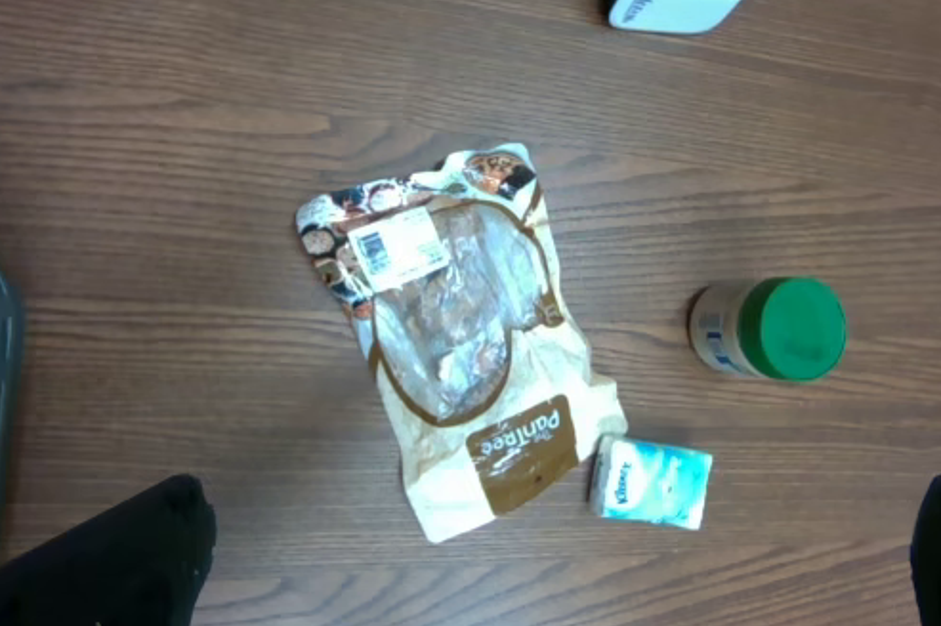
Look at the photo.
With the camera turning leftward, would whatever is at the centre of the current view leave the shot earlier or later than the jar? later
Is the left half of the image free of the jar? yes
